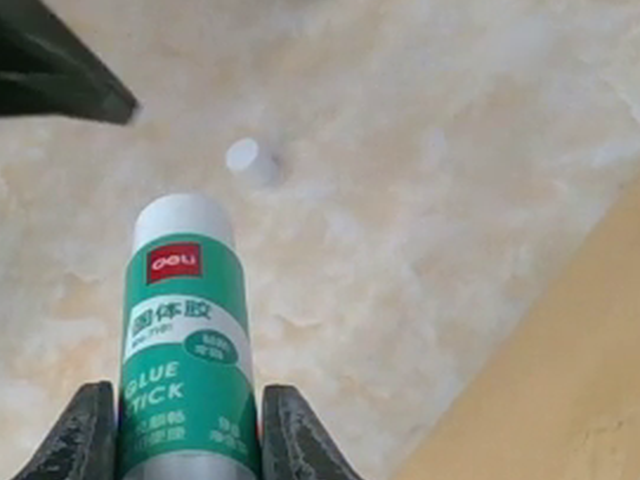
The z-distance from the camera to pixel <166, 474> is 11 cm.
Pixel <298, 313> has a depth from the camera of 49 cm.
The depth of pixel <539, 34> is 50 cm.
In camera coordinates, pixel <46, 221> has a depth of 61 cm.
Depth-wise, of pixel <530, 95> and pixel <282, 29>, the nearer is pixel <530, 95>.
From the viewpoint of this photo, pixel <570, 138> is 46 cm away.
